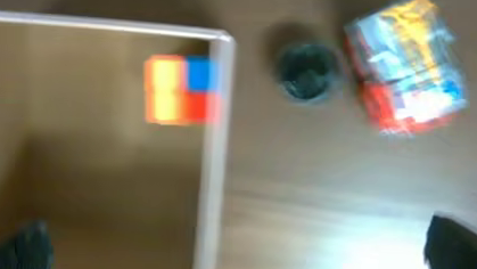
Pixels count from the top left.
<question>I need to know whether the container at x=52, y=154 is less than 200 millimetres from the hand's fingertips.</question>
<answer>No.</answer>
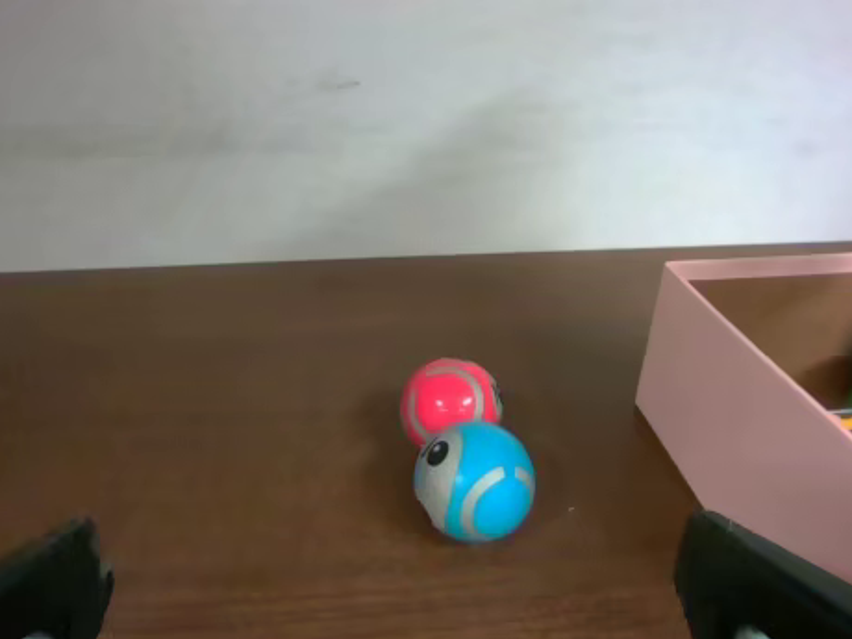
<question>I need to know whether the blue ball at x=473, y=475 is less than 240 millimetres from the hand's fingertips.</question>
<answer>Yes.</answer>
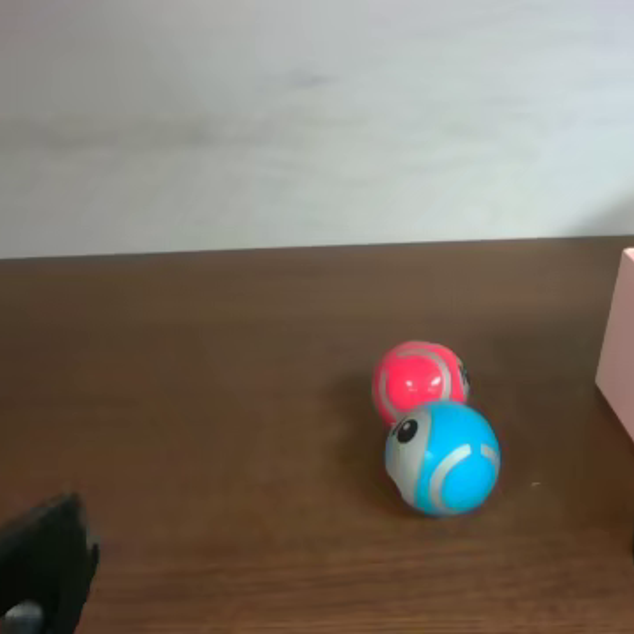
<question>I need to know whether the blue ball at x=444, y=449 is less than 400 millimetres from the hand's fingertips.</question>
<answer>Yes.</answer>
